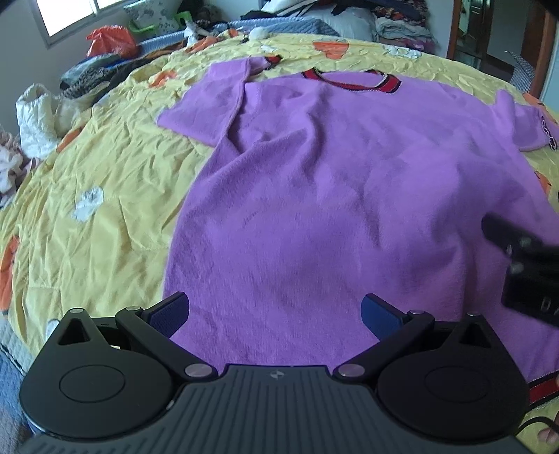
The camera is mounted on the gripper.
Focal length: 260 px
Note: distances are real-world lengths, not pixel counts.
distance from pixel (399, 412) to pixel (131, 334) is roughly 8.1 centimeters
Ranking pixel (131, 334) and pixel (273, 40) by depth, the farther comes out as pixel (273, 40).
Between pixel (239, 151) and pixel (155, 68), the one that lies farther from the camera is pixel (155, 68).
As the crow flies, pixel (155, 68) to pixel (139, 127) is 33.4 centimeters.
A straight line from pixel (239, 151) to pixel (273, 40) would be 53.0 centimeters long.
